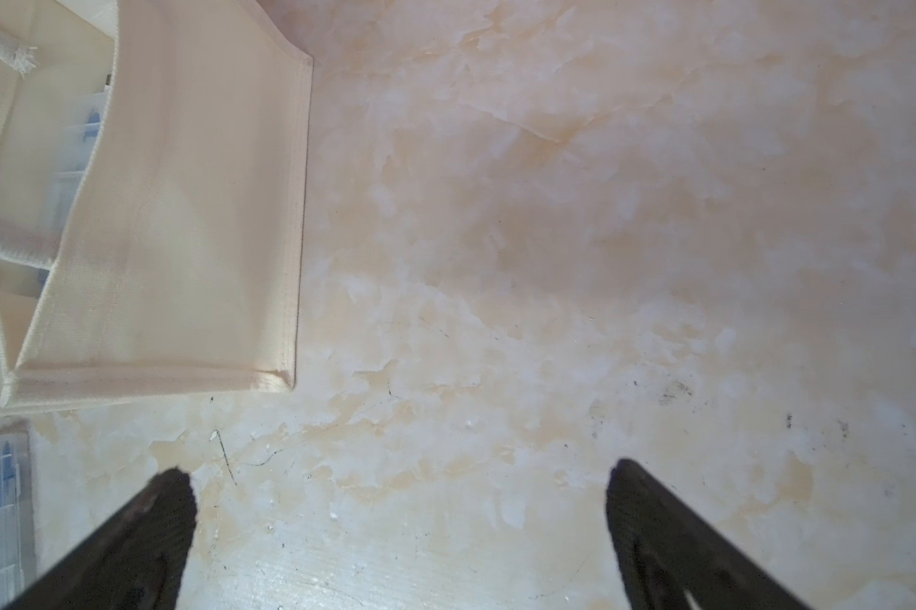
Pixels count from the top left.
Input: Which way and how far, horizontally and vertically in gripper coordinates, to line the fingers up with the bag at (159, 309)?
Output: Move the gripper 0.116 m to the left and 0.025 m down.
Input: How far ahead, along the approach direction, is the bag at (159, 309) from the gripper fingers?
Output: Approximately 0.106 m.
